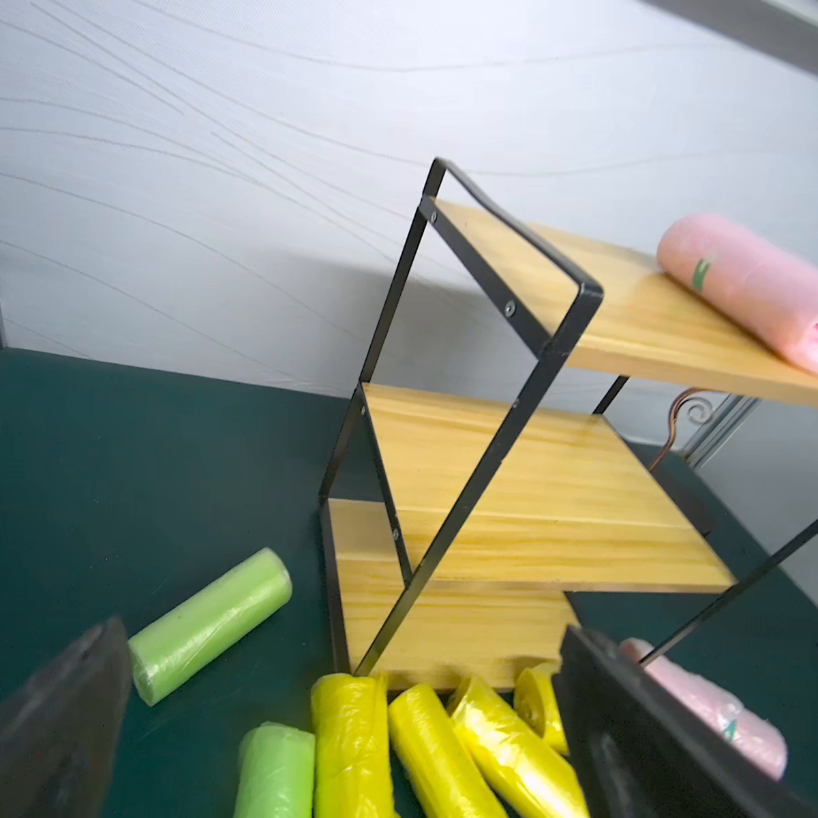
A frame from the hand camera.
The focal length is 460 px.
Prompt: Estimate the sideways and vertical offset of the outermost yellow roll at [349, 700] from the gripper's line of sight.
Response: The offset is 0.3 centimeters to the right and 26.1 centimeters down.

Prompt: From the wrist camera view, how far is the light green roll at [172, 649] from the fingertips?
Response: 31.3 centimeters away.

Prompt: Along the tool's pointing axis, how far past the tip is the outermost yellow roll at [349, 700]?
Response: Still 15.0 centimeters.

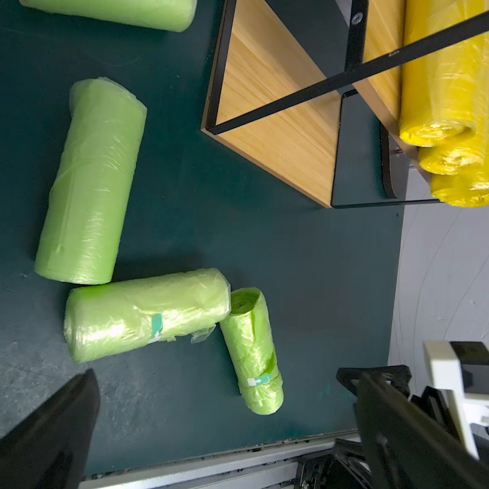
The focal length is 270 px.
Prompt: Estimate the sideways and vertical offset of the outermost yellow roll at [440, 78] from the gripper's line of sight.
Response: The offset is 15.0 centimeters to the right and 9.4 centimeters up.

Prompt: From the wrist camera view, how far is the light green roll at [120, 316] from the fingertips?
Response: 13.5 centimeters away.

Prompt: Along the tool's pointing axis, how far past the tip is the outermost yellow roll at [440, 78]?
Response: Still 15.7 centimeters.

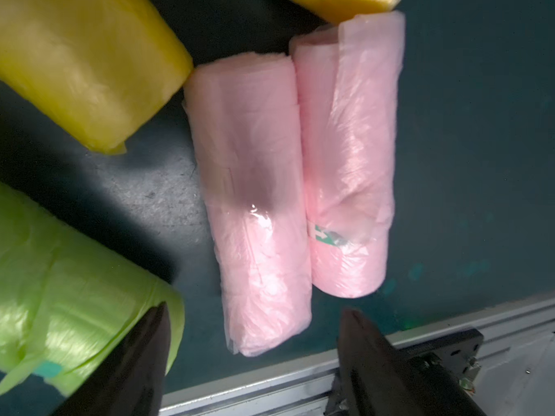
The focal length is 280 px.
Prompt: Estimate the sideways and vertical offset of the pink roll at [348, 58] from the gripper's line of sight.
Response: The offset is 3.5 centimeters to the right and 7.6 centimeters up.

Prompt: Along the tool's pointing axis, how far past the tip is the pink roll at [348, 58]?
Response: Still 5.1 centimeters.

